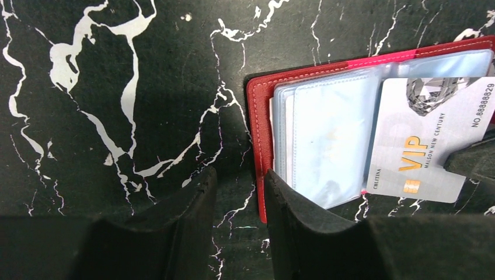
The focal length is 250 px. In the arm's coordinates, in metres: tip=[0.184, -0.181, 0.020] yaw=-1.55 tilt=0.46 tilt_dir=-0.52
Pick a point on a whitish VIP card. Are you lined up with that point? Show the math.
Whitish VIP card: pixel (435, 112)
Where the gripper would land: (236, 165)
Error right in the image ≈ 0.109 m
Error up in the image ≈ 0.036 m
Image right, in the arm's axes = (cos(yaw), sin(yaw)) = (cos(-1.55), sin(-1.55)) = (0.021, -1.000)
Image up, in the arm's axes = (-sin(yaw), cos(yaw)) = (1.000, 0.021)
Move = error right · image right + error up · image up = 0.109 · (0.021, -1.000) + 0.036 · (1.000, 0.021) = (0.038, -0.108) m
Goal = tip + move = (0.184, -0.181) + (0.038, -0.108) = (0.222, -0.289) m
Distance to move = √(0.038² + (-0.108)²) = 0.114 m
Lined up (within 0.02 m)? 0.114 ≥ 0.02, so no
